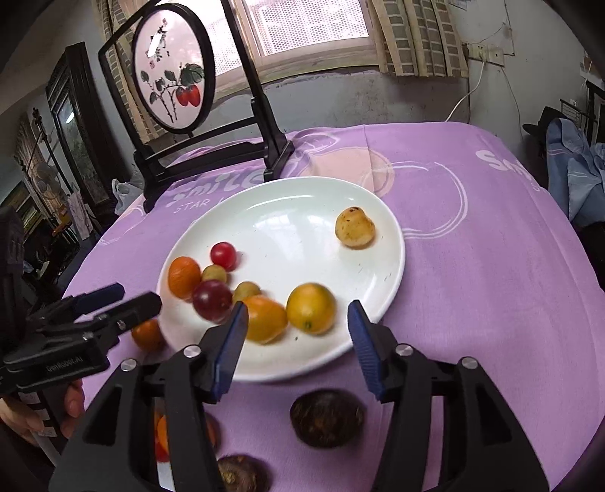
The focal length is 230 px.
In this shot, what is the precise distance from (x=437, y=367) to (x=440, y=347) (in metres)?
0.086

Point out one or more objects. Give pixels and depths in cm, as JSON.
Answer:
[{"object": "white plate", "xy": [303, 212], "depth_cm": 28.4}]

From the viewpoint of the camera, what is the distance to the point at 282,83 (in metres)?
0.802

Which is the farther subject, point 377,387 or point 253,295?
point 253,295

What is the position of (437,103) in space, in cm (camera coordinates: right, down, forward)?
(56.7, -59.0, 69.7)

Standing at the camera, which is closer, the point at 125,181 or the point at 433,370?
the point at 433,370

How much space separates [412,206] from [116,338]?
293 mm

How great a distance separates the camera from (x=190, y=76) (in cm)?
28.2

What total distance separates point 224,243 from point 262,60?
98.5 cm

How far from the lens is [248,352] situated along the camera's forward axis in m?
0.175

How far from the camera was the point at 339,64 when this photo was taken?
0.696 meters

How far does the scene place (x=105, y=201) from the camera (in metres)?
1.216

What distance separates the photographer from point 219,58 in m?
0.777

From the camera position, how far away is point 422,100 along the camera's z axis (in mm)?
715

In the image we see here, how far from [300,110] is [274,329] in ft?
3.178

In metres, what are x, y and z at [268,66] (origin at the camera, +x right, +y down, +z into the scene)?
(-0.137, -0.784, 0.776)

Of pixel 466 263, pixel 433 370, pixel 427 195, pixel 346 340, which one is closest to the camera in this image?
pixel 433 370

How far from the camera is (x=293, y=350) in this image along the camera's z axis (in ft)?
0.544
